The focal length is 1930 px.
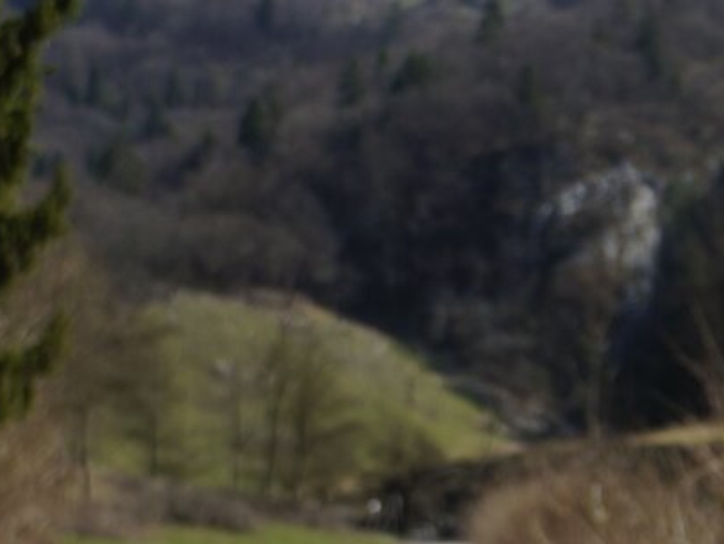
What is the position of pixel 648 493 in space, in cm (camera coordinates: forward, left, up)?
(1308, -193, -150)

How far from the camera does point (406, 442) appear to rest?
79.3 meters

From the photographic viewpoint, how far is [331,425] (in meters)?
69.6

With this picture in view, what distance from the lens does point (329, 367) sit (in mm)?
68843

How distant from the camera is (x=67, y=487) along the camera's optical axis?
2766 cm

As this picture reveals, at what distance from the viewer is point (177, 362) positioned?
65232 mm

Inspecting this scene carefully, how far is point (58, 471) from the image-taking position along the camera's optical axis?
26831mm

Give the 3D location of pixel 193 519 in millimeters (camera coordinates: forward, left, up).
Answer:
(49790, 4111, -6142)

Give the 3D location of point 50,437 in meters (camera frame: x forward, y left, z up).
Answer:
(26.28, 4.02, -2.14)

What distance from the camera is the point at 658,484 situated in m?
12.6

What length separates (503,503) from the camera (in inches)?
1377

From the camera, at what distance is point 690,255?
246ft
